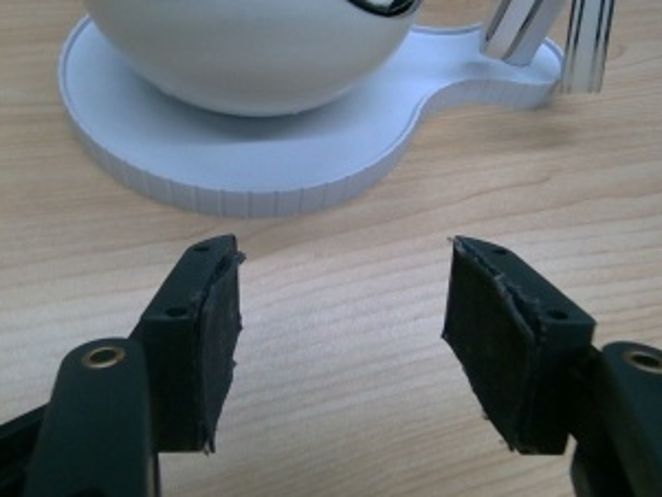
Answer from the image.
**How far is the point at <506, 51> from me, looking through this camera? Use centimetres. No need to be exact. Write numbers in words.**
twenty-two centimetres

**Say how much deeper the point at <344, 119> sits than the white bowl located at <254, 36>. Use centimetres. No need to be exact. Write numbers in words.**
seven centimetres

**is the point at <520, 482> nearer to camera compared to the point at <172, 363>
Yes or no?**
no

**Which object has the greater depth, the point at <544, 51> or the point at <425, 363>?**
the point at <544, 51>

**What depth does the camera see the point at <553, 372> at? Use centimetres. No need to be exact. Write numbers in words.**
seven centimetres

